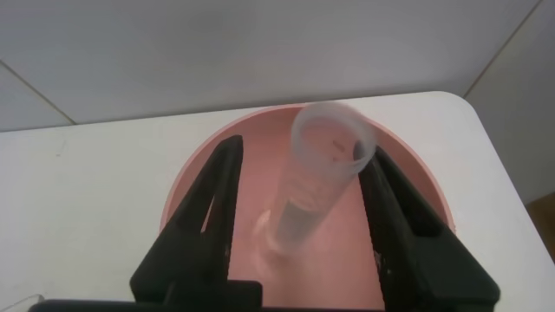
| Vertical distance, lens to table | 21.5 centimetres. |
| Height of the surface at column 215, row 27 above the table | 8.8 centimetres. |
